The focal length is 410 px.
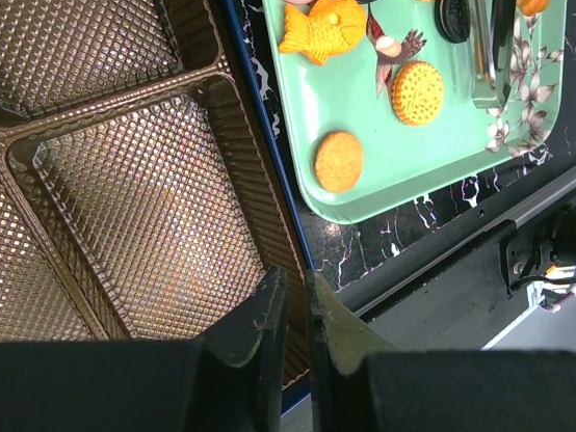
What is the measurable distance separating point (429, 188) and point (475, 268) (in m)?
0.13

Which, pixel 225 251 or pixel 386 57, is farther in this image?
pixel 386 57

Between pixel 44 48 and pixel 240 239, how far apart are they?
13.9cm

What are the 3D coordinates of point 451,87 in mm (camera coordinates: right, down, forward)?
(137, -108, 335)

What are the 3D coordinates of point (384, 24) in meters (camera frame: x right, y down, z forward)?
(0.069, -0.138, 0.289)

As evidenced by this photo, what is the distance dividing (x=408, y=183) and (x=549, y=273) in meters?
0.26

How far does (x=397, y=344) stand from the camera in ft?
1.20

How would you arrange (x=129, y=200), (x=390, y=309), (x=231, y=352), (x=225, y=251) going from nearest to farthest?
1. (x=231, y=352)
2. (x=129, y=200)
3. (x=225, y=251)
4. (x=390, y=309)

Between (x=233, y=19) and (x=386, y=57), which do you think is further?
(x=386, y=57)

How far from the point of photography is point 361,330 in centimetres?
8.8

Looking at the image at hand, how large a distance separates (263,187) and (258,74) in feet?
0.28

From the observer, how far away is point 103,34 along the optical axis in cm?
19.9

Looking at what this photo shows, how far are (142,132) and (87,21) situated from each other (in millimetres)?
56

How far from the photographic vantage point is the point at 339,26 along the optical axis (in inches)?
9.97

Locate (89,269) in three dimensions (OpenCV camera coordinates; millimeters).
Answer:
(-101, 27, 210)

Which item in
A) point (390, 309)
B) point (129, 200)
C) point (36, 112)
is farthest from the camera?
point (390, 309)

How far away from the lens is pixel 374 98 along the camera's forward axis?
0.982 ft

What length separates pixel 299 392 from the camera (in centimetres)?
22.8

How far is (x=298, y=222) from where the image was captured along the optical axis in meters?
0.21

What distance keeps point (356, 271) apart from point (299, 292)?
0.348ft

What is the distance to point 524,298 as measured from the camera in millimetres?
454

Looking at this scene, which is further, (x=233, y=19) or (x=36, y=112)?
(x=36, y=112)

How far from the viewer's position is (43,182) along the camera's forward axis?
19.5 cm
